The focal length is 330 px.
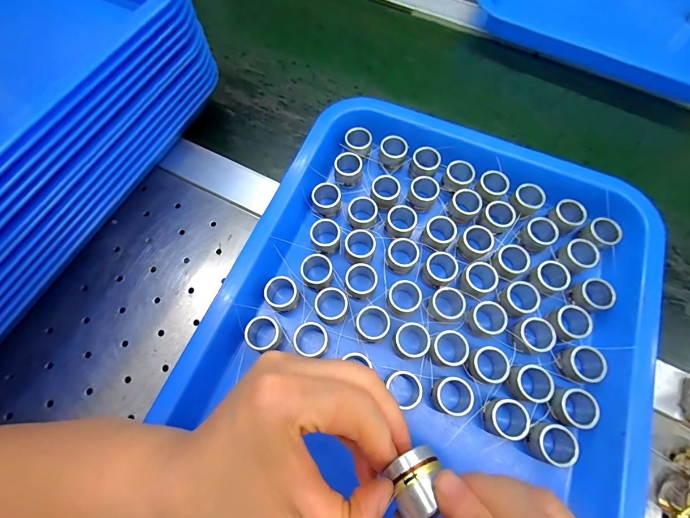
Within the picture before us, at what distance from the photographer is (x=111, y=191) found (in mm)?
262

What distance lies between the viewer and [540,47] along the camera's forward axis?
0.389m

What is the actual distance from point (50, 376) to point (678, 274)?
0.524 meters

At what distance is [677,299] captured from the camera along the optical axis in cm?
28.3

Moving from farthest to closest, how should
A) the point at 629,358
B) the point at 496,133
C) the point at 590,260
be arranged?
the point at 496,133, the point at 590,260, the point at 629,358

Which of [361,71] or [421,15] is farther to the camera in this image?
[421,15]

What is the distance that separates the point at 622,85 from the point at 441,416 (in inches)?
16.34

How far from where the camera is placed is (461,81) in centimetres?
36.9

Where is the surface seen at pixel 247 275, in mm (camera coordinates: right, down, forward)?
(-73, 12, 249)

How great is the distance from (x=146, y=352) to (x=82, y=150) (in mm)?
154

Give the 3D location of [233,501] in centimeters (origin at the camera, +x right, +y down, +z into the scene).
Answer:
(-4.1, 9.0, 12.3)

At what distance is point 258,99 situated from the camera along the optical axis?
0.358 meters

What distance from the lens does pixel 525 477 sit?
0.228 meters

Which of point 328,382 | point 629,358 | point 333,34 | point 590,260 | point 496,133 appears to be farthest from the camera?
point 333,34

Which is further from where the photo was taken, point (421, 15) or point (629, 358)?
point (421, 15)

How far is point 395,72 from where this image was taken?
37.7 centimetres

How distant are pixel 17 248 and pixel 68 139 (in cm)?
7.9

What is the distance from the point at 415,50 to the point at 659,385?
15.67 inches

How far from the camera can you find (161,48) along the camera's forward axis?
246 millimetres

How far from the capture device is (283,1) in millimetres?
418

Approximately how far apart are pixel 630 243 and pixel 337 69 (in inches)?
13.02

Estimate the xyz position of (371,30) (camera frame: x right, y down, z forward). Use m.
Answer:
(0.032, -0.273, 0.397)

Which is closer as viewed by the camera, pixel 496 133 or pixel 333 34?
pixel 496 133
